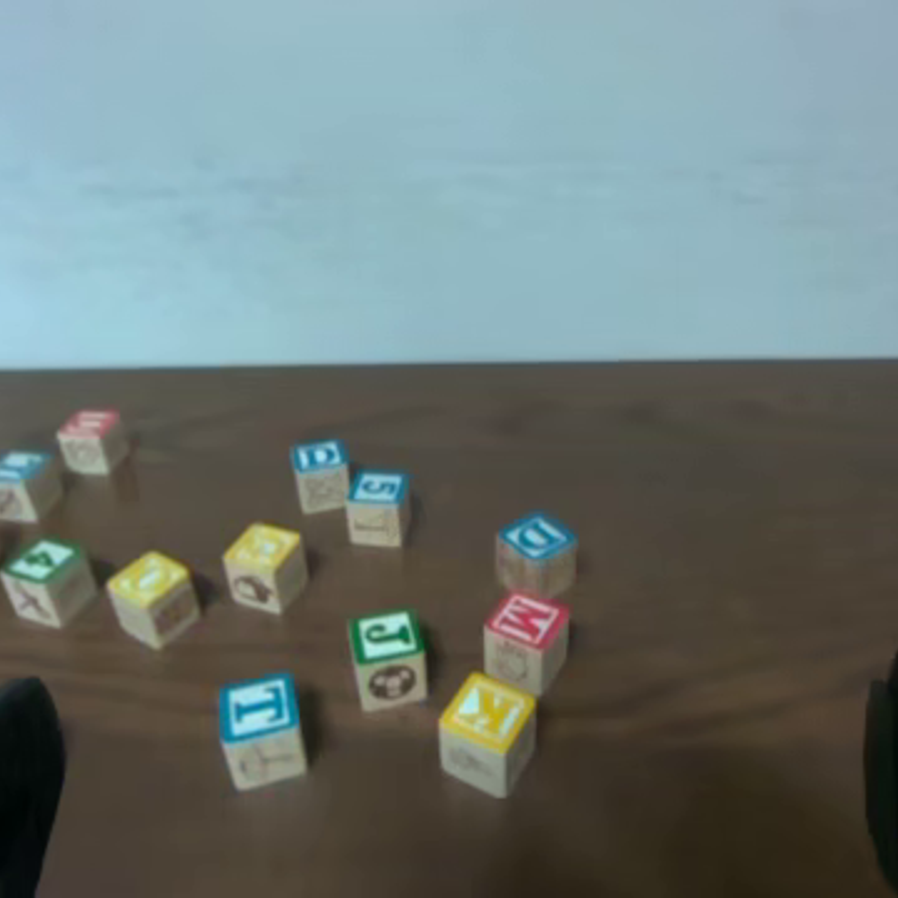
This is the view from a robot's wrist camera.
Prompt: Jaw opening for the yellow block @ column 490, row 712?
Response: Width-wise, the yellow block @ column 490, row 712 comes in at 2.9 cm.

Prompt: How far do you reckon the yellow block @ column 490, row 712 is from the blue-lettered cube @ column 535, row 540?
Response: The distance separating the yellow block @ column 490, row 712 and the blue-lettered cube @ column 535, row 540 is roughly 10.9 cm.

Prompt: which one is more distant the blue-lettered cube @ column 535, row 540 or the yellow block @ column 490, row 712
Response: Of the two, the blue-lettered cube @ column 535, row 540 and the yellow block @ column 490, row 712, the farther is the blue-lettered cube.

